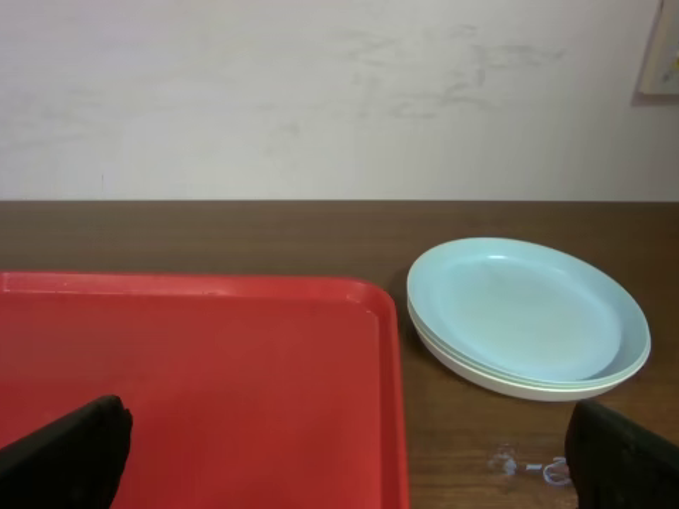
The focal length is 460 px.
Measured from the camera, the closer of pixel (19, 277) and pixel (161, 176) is pixel (19, 277).
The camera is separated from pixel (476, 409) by 311 mm.
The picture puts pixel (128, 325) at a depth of 392 mm.
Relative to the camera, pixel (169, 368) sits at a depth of 347 mm.
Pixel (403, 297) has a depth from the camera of 424 mm.
